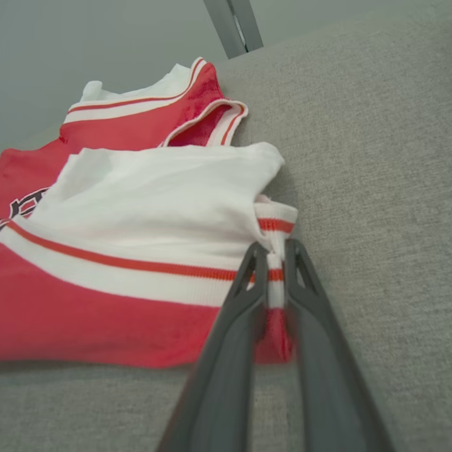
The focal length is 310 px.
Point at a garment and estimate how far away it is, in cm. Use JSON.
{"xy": [97, 284], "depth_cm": 13.2}
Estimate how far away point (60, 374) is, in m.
0.144
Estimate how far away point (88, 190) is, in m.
0.161
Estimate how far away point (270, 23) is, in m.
0.562
